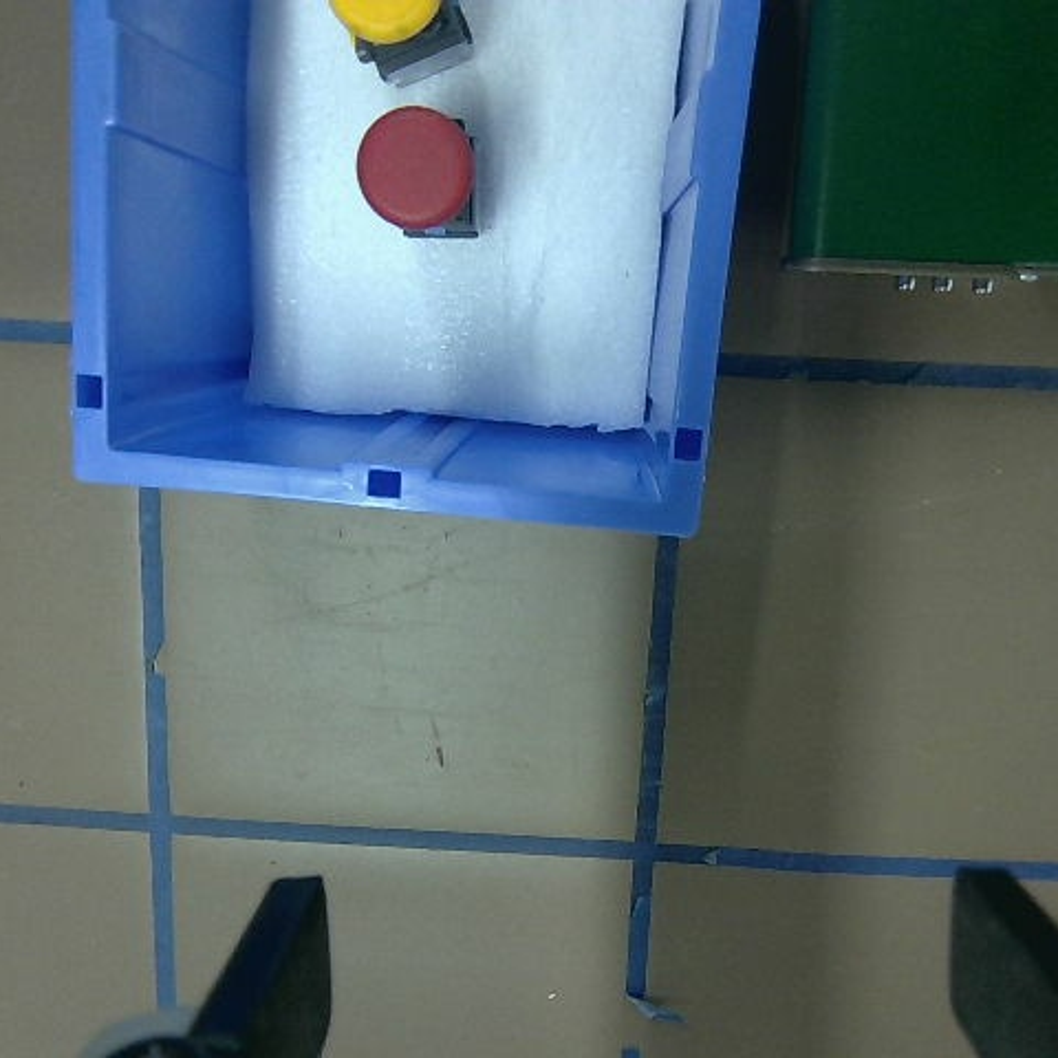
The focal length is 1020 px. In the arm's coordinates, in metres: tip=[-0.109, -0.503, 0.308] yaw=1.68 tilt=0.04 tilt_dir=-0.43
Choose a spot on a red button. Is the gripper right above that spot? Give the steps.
Red button: pixel (417, 168)
Going straight down, the gripper lands at: (597, 559)
Gap right in the picture ~ -0.057 m
Gap up in the picture ~ 0.151 m
Picture right, in the arm's axes = (cos(yaw), sin(yaw)) = (cos(1.68), sin(1.68)) = (-0.109, 0.994)
Picture up, in the arm's axes = (-sin(yaw), cos(yaw)) = (-0.994, -0.109)
Move = gap right * picture right + gap up * picture up = -0.057 * (-0.109, 0.994) + 0.151 * (-0.994, -0.109) = (-0.144, -0.073) m
New position = tip + move = (-0.109, -0.503) + (-0.144, -0.073) = (-0.253, -0.576) m
Distance to move = sqrt((-0.144)**2 + (-0.073)**2) = 0.161 m
Lined up (within 0.02 m)? 0.161 >= 0.02, so no
